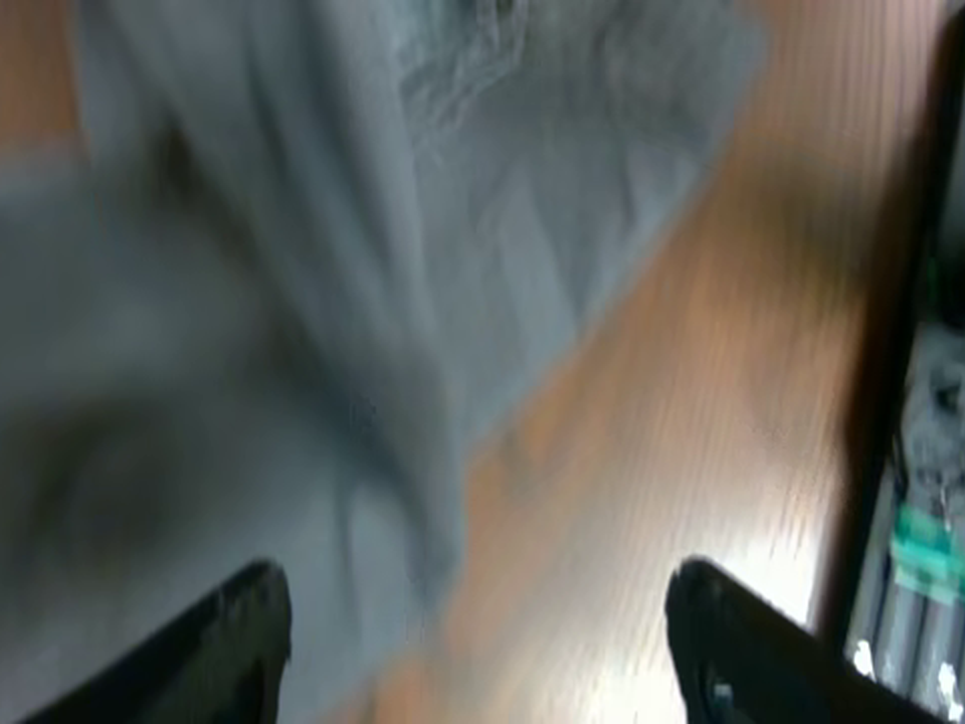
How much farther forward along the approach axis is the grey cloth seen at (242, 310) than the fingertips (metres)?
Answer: 0.241
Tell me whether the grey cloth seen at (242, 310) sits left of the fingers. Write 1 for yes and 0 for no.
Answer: 1
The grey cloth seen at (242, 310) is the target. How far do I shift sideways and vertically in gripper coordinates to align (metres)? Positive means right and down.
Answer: (-0.122, 0.051)
